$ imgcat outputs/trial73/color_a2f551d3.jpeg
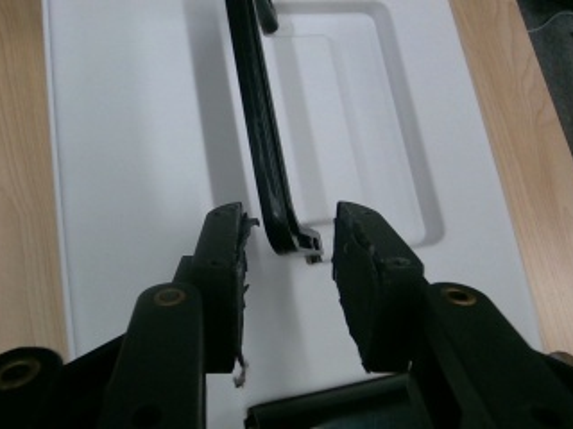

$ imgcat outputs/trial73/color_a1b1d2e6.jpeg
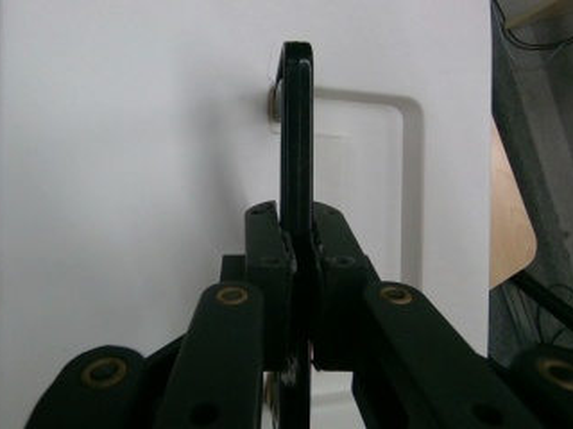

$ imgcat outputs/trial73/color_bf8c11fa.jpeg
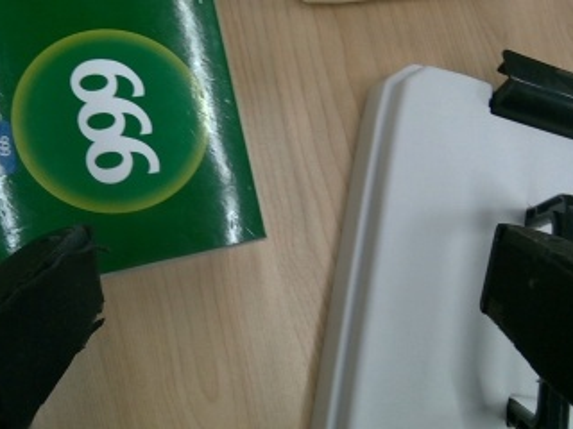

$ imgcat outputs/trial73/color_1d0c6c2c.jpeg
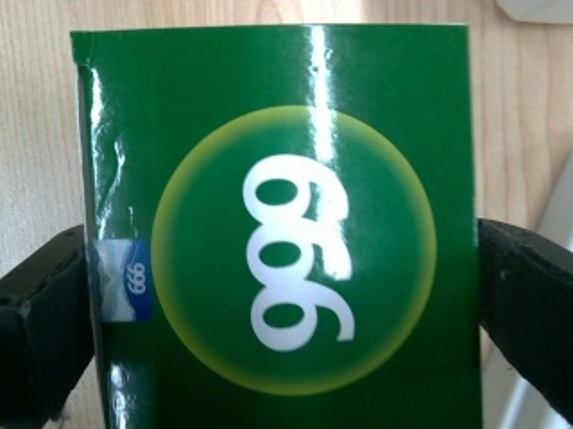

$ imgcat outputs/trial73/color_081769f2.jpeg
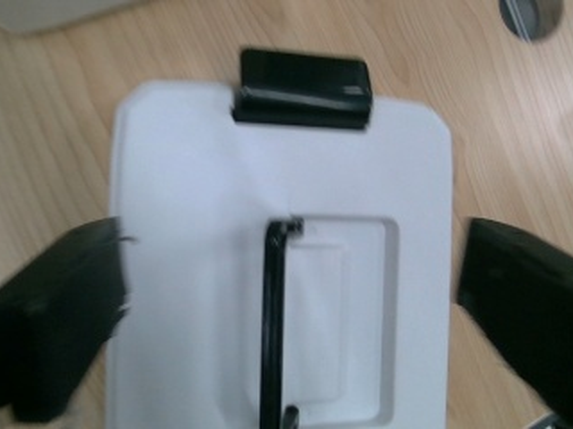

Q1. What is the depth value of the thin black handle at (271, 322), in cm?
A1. 18.3 centimeters

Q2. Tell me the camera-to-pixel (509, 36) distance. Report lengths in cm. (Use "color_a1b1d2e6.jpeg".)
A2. 134.2 centimeters

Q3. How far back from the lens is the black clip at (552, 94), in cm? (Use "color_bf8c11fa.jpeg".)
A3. 20.8 centimeters

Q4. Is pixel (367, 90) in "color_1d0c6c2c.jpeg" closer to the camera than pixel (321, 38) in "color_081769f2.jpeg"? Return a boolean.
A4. True

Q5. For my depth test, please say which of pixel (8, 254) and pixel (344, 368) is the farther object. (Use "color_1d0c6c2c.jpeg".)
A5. Pixel (8, 254)

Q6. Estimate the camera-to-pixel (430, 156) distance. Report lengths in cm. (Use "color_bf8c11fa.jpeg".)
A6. 20.0 centimeters

